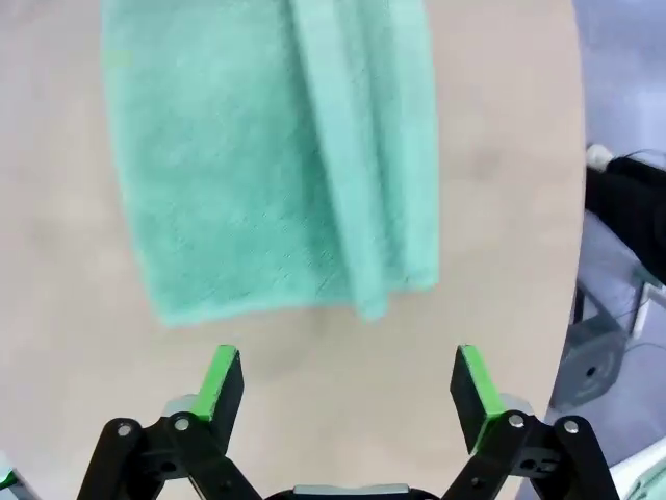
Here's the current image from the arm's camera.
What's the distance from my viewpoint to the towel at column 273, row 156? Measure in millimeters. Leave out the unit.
189
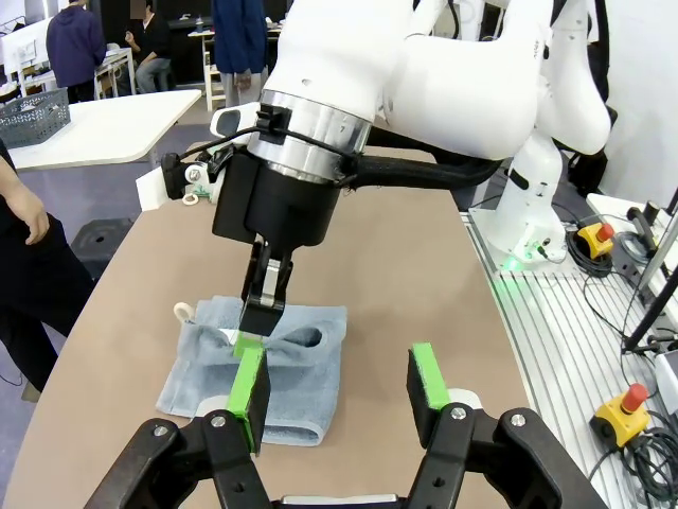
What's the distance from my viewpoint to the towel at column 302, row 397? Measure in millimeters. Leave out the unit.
405
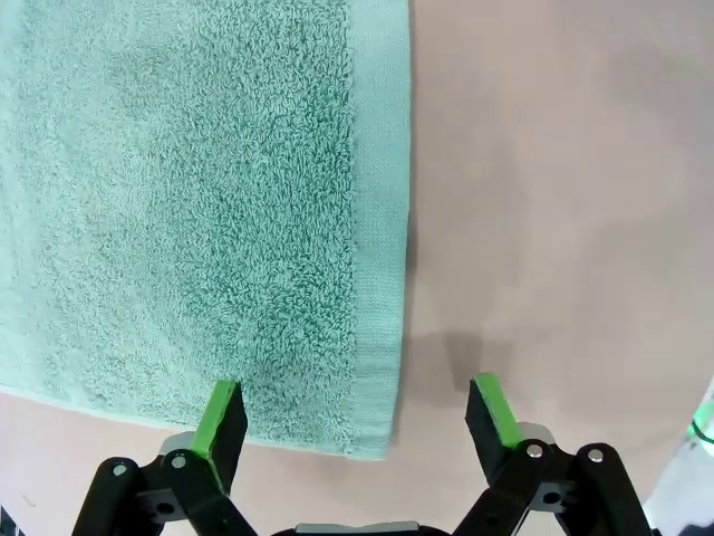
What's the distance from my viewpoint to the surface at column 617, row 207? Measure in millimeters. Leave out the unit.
120
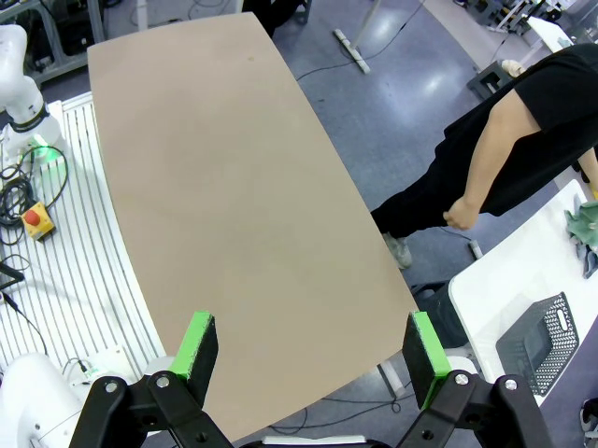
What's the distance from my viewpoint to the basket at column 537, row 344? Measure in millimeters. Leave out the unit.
928
